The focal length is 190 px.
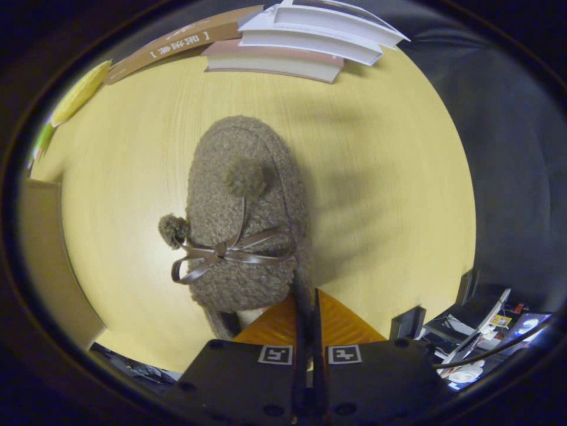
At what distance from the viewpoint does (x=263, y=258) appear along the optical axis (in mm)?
87

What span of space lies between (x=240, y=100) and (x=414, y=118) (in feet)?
0.790

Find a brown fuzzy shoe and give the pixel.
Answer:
(248, 225)

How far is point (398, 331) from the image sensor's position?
18.3 cm

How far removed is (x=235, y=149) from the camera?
0.100 metres

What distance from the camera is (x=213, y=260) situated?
8.6cm

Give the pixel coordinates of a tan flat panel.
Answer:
(44, 254)

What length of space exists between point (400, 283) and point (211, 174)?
0.791ft

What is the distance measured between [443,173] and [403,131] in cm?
9.9

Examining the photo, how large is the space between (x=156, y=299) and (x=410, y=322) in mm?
330

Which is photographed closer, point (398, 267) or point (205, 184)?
point (205, 184)

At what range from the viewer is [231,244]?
3.45 inches

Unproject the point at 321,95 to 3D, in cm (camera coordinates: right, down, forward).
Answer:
(3.8, -15.9, 18.5)

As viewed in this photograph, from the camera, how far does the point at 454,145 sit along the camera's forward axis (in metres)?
0.218

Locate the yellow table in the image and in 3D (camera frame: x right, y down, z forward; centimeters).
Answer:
[388,177], at (11.9, -4.8, 19.5)

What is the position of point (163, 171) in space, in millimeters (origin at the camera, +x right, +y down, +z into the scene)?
(-121, -48, 162)

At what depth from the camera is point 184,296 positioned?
0.162 metres

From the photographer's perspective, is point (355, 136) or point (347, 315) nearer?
point (347, 315)

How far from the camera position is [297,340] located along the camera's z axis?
73mm

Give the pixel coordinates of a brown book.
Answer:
[176,44]

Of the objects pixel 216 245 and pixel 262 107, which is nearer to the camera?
pixel 216 245
